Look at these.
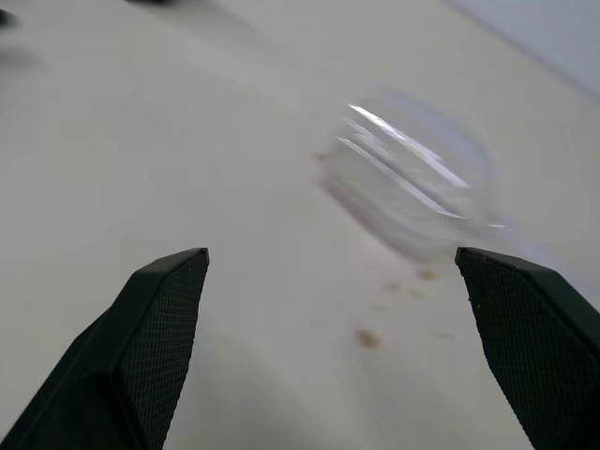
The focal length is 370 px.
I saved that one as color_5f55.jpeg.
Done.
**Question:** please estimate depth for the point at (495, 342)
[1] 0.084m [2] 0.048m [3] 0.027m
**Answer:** 1

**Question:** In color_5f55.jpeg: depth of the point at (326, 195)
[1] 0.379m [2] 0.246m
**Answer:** 2

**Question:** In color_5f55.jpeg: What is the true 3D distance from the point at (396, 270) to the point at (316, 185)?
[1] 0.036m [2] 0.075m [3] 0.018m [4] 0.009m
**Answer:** 2

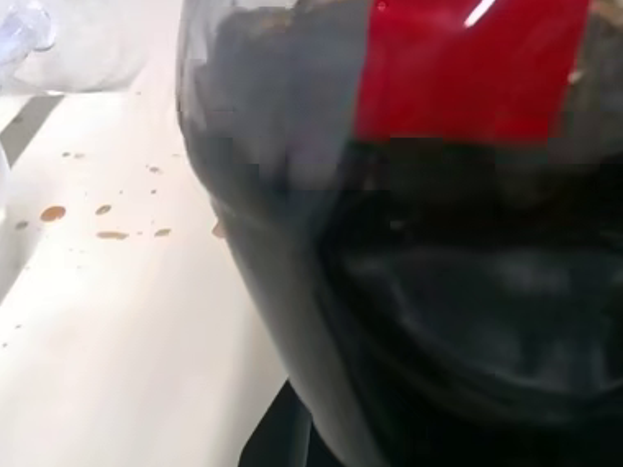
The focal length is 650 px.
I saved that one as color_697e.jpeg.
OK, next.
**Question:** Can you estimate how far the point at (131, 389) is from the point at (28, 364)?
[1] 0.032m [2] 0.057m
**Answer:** 1

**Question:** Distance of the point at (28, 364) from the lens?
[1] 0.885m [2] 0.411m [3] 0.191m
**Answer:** 3

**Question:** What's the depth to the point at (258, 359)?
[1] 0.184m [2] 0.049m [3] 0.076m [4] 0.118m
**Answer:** 1

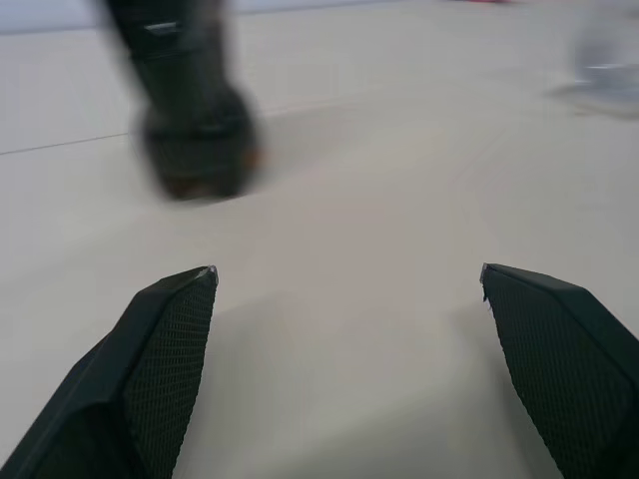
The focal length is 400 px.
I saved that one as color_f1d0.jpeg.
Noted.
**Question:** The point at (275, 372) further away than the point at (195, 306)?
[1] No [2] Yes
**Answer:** 2

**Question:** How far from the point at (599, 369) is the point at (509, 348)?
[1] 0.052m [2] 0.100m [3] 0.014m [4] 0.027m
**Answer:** 4

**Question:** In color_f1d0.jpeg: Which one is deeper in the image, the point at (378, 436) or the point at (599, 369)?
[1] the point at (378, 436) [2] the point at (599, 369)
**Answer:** 1

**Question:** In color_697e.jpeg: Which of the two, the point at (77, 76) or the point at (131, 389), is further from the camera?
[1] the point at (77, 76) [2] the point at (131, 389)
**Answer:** 1

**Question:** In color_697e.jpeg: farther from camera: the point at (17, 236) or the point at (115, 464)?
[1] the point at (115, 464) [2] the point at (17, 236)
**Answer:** 2

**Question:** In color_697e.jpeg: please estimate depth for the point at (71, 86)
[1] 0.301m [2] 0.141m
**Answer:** 1

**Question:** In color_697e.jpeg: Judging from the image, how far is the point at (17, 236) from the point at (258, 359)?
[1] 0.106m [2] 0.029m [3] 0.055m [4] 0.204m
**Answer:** 1

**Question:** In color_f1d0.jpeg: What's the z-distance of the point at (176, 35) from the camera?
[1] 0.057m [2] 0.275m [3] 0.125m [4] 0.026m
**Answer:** 3

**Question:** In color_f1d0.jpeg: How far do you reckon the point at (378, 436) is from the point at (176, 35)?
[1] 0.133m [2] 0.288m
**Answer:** 1

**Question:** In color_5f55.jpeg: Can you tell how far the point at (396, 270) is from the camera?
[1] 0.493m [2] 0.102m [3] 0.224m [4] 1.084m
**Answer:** 3

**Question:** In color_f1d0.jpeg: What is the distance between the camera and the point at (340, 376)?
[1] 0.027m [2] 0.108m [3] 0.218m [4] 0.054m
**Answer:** 2

